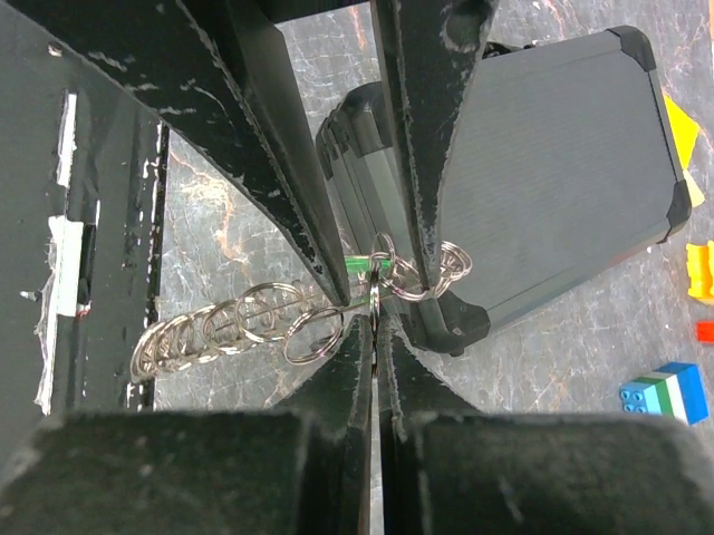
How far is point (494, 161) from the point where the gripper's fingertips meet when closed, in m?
0.271

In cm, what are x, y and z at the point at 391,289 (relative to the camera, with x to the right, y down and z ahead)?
(1.1, 0.7, 15.9)

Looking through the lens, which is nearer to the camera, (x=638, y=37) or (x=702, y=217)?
(x=638, y=37)

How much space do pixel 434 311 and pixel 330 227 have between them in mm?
235

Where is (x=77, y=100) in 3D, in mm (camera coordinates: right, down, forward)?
(-209, -125, 371)

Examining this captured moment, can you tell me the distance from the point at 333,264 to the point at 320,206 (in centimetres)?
1.5

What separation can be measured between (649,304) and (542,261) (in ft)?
0.905

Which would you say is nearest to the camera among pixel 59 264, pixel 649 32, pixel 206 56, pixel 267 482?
pixel 267 482

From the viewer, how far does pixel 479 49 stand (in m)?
0.081

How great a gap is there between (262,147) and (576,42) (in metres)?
0.425

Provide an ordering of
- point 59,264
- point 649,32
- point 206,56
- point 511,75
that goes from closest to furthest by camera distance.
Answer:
1. point 206,56
2. point 59,264
3. point 511,75
4. point 649,32

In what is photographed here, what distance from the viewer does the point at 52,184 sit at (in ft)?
1.181

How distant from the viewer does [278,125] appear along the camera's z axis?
9.7 centimetres

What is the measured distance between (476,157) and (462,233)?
0.201ft

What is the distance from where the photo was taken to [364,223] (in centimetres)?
39.0

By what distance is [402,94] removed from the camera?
0.283 feet

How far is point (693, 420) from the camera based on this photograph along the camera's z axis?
1.757 ft

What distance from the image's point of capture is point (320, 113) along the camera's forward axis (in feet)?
1.451

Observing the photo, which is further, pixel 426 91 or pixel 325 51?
pixel 325 51

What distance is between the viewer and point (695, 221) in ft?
2.018

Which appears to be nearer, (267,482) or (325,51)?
(267,482)

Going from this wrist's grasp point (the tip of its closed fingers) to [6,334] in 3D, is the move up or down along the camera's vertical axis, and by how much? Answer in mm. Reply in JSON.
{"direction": "down", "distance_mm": 29}

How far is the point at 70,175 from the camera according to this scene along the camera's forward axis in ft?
1.199

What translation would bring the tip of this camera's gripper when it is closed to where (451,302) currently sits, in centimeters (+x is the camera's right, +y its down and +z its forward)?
(6.4, 0.9, 20.5)

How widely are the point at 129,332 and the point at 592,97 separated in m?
0.434

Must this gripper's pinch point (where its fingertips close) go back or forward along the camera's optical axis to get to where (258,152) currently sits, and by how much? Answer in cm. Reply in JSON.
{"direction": "back", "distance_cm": 5.5}

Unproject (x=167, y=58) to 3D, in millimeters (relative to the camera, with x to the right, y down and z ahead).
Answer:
(-29, -32, 74)
